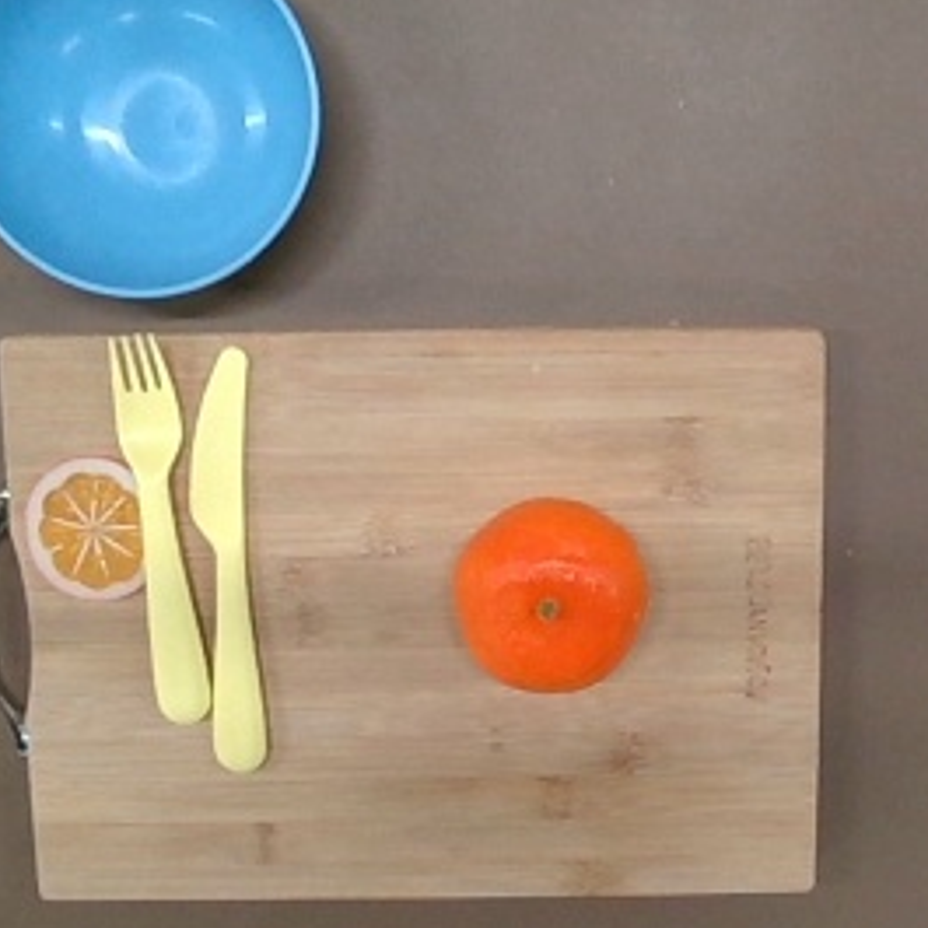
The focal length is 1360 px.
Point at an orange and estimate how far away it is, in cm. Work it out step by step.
Pixel: (555, 586)
Opposite edges: (456, 595), (649, 595)
Apparent span = 649 - 456 = 193 px
Actual span ≈ 7.2 cm
Distance from the camera = focal length × actual span / apparent span = 1360 × 7.2 / 193 = 50.7 cm
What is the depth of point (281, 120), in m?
0.518
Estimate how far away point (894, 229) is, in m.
0.548
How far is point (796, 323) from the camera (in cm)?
55.3
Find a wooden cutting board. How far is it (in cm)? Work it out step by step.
Pixel: (421, 779)
Opposite edges: (30, 618), (818, 610)
Apparent span = √((818 - 30)² + (618 - 610)²) = 788 px
Actual span ≈ 32.3 cm
Distance from the camera = focal length × actual span / apparent span = 1360 × 32.3 / 788 = 55.7 cm
